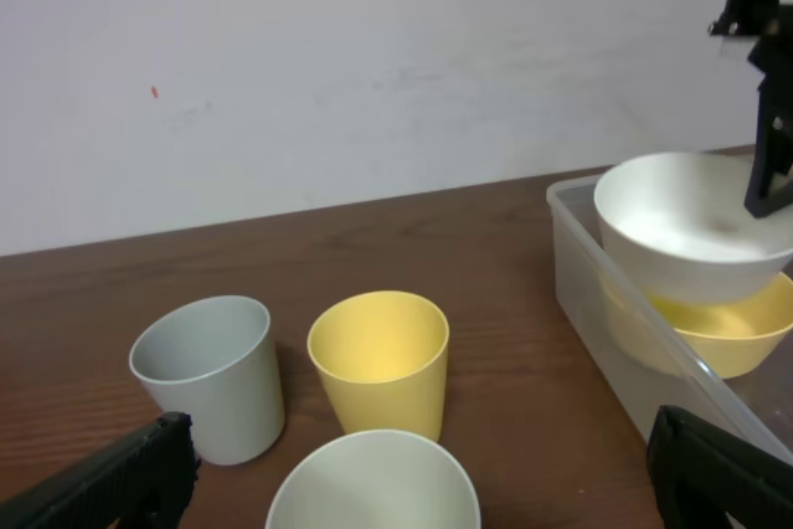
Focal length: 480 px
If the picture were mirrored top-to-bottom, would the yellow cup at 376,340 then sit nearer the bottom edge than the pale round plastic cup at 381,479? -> yes
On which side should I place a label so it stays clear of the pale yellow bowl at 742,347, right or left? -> left
